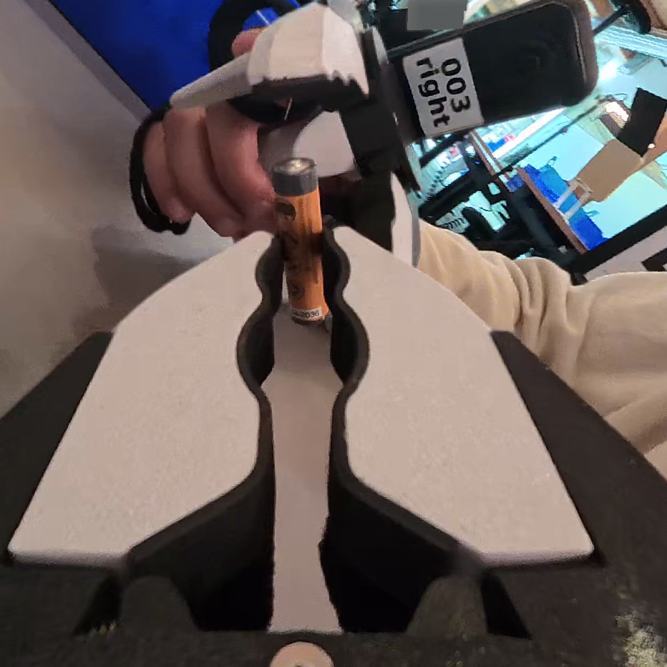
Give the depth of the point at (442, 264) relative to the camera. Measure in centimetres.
44.2
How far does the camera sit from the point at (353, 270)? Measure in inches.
4.3
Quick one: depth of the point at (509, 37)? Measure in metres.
0.231
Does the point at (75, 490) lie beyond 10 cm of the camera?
No
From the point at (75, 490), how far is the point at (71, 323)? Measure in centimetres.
17.6
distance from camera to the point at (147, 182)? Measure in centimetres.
25.3
